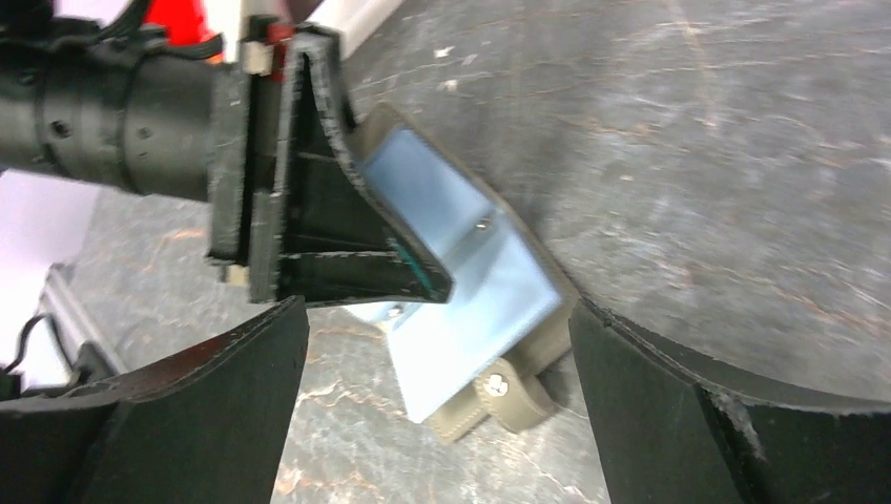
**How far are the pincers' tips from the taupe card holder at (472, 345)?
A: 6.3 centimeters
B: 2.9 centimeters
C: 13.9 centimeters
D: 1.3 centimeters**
A

